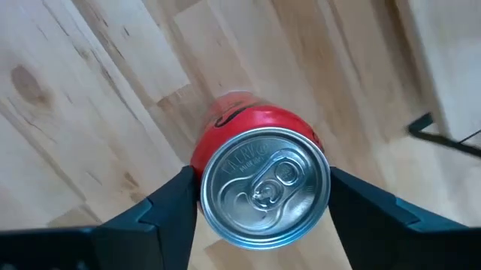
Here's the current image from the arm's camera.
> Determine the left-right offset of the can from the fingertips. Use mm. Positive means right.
-5
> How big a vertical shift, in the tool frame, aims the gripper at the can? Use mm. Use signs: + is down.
-10
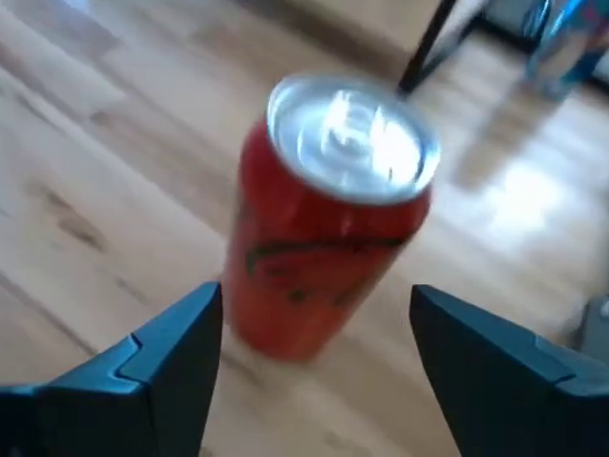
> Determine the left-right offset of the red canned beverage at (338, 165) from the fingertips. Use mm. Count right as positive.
+3
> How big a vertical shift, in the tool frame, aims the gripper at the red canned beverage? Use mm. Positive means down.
-32
